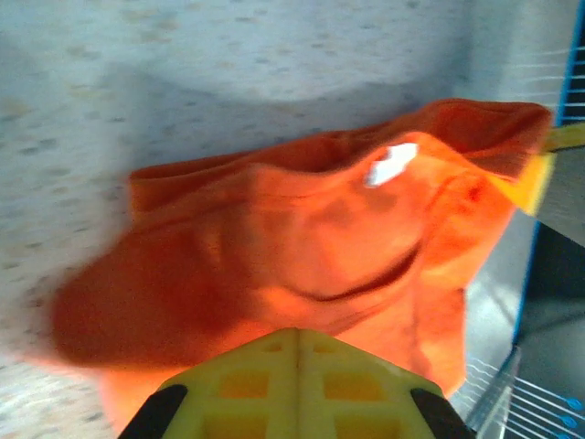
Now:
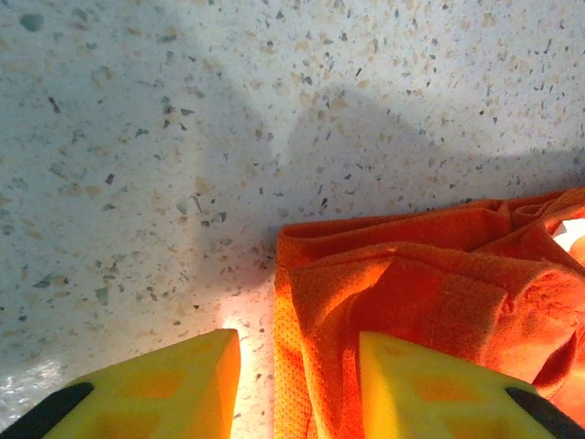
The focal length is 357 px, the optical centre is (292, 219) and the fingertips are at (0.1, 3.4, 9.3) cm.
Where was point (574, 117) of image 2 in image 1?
[399, 57]
